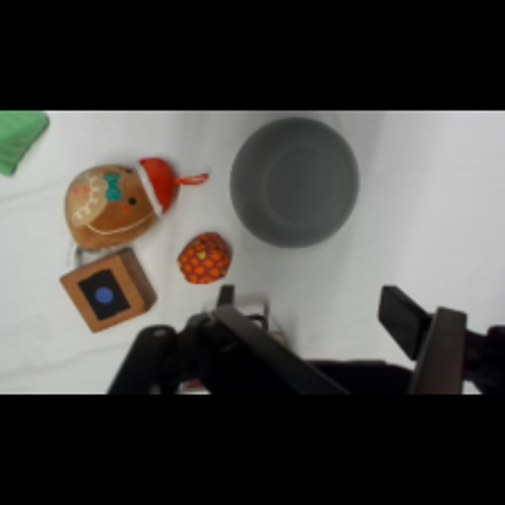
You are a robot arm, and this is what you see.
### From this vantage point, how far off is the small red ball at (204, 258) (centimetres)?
It's 34.4cm away.

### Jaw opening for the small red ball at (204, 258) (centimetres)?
Best guess: 6.7cm.

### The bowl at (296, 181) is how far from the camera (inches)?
The depth is 12.6in.

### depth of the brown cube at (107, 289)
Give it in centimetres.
36.2cm from the camera.

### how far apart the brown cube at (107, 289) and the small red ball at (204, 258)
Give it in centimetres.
Estimated: 13.9cm.

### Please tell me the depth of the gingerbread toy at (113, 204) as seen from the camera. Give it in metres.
0.299m, roughly.

